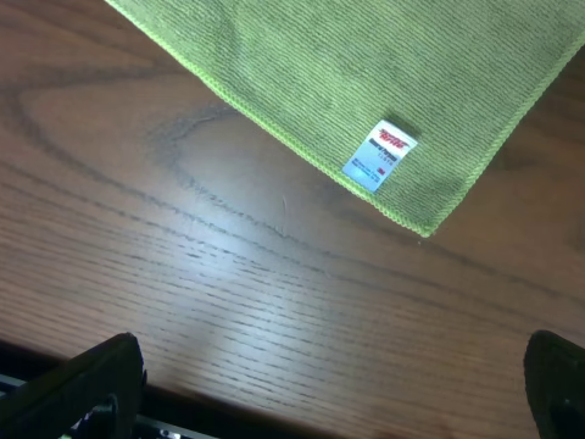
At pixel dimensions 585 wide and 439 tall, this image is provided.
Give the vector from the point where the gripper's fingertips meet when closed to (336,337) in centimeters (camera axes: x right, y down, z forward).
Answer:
(1.9, 3.7, 14.3)

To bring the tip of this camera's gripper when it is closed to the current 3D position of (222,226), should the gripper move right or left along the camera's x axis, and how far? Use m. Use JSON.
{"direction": "left", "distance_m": 0.048}

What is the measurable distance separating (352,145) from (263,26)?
0.245 ft

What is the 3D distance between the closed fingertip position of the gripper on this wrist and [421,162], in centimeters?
13.6

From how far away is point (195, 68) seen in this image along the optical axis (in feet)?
0.685

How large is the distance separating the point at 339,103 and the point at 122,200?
5.47 inches

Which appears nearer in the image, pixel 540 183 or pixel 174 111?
pixel 540 183

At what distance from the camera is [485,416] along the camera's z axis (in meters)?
0.232

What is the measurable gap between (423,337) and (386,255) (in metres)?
0.055

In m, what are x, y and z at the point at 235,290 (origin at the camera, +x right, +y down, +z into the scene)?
(-0.034, 0.043, 0.243)

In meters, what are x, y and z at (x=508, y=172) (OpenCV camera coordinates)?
(0.112, -0.024, 0.196)

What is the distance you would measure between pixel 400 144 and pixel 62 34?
191mm

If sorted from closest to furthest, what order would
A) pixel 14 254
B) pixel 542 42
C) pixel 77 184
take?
1. pixel 542 42
2. pixel 77 184
3. pixel 14 254

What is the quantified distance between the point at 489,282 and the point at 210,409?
0.196 m

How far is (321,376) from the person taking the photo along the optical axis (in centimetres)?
24.7

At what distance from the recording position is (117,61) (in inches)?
8.70

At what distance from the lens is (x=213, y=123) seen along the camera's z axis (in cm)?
21.9

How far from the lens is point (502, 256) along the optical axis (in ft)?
0.679

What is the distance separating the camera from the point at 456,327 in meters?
0.222

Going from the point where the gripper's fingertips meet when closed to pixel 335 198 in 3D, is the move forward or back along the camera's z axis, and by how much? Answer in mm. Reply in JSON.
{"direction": "forward", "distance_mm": 122}

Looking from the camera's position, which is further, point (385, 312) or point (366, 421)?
point (366, 421)

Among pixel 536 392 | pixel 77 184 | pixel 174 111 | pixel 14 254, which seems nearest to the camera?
pixel 536 392

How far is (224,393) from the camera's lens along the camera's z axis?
0.263 m

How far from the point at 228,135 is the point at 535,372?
0.180 metres

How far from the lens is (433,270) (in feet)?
0.709

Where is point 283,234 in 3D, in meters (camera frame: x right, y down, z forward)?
(-0.005, 0.009, 0.228)

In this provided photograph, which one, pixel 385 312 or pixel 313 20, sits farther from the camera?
pixel 385 312
